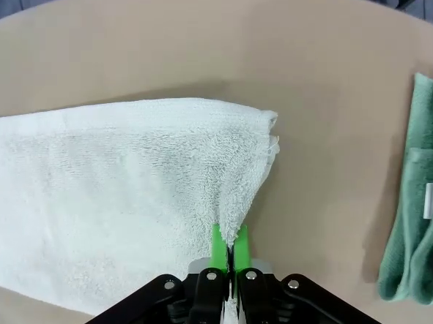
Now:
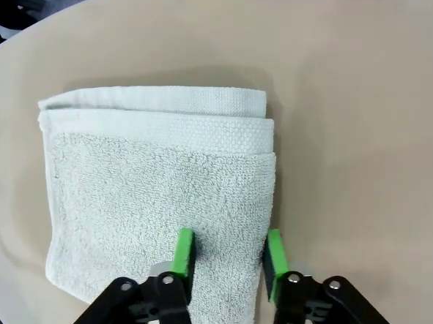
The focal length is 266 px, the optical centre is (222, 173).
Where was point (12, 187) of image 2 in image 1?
out of view
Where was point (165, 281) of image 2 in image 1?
on the gripper
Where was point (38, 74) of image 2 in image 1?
out of view
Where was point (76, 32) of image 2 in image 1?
out of view
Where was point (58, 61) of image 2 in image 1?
out of view
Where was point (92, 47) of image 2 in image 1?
out of view
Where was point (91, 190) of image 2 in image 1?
out of view
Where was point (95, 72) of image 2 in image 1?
out of view
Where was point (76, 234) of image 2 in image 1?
out of view
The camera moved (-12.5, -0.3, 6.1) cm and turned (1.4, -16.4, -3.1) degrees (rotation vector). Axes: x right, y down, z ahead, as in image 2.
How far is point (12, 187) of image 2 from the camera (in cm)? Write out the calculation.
Same point in image 1: out of view, so can't triangulate
Estimated depth ≈ 25.0 cm
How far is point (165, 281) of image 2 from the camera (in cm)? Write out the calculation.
Same point in image 1: it moves with the camera, so can't triangulate
Estimated depth ≈ 10.2 cm
